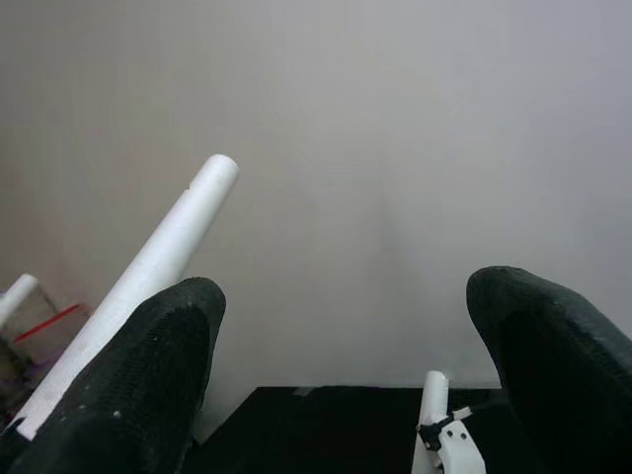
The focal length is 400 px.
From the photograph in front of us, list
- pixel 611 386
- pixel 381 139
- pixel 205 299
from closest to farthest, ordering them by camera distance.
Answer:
1. pixel 611 386
2. pixel 205 299
3. pixel 381 139

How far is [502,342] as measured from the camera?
0.086m

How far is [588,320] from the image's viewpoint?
0.067 m

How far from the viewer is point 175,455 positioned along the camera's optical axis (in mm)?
70

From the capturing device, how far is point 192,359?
7.9 cm

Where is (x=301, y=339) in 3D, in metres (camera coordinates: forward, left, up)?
(0.872, 0.040, -0.217)

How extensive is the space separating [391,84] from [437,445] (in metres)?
0.501

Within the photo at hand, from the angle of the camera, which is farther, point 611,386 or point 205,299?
point 205,299

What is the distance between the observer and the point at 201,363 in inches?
3.29

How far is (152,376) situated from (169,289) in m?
0.024

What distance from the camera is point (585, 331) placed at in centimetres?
6.5

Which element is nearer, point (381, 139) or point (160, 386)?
point (160, 386)

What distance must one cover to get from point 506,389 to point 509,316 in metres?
0.017

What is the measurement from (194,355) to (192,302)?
1.1 cm

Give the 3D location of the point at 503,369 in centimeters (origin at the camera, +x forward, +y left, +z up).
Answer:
(8.7, -4.0, -2.8)

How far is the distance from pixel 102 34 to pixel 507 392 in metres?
0.997

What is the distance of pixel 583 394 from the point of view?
2.47 inches

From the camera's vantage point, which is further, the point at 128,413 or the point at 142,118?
the point at 142,118

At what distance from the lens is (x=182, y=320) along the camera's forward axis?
7.8cm

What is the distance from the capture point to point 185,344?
0.077m

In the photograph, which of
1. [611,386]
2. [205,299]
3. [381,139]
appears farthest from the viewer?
[381,139]

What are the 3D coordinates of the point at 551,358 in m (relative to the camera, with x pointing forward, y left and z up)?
(0.069, -0.040, -0.021)

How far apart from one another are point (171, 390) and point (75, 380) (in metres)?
0.015
